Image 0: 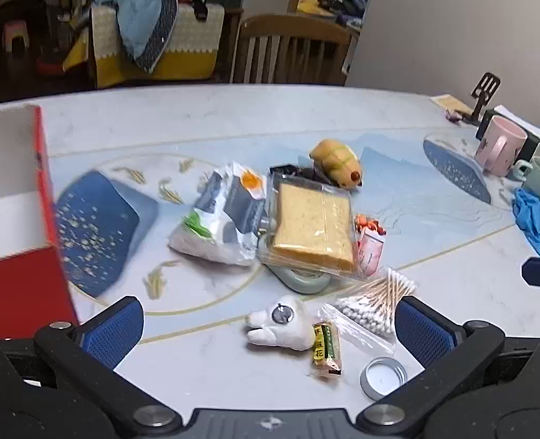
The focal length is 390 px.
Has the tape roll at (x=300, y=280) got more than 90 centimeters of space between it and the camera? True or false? False
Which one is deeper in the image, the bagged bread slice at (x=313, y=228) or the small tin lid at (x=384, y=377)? The bagged bread slice is more distant.
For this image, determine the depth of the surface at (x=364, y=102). 78.1 centimeters, roughly.
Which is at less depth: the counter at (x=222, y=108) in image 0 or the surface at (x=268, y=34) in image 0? The counter at (x=222, y=108) in image 0, I think.
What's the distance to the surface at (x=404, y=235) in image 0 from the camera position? 46.8 centimeters.
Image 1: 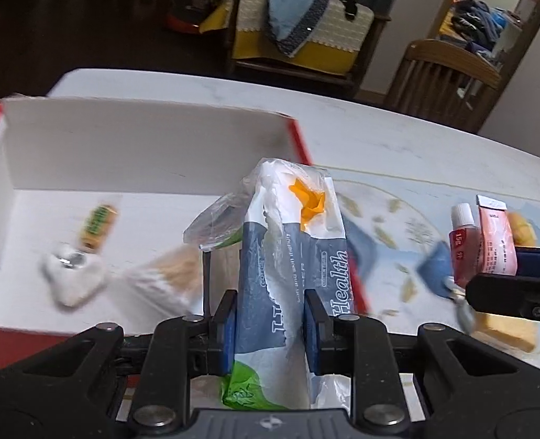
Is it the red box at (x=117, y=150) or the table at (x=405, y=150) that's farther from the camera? It would be the table.
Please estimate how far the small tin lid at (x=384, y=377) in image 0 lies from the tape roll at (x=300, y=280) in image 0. Around 12.0 centimeters.
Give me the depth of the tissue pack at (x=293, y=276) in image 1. I'd estimate 13.2 centimeters.
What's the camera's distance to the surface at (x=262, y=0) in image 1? 162.8 centimeters.
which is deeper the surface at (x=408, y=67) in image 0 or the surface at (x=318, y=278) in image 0 The surface at (x=408, y=67) in image 0, by depth.
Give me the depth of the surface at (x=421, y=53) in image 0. The camera is 103.8 centimeters from the surface at (x=421, y=53) in image 0.
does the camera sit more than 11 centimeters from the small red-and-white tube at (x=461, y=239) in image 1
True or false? True
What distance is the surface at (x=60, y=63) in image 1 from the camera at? Roughly 175.6 centimeters from the viewpoint.
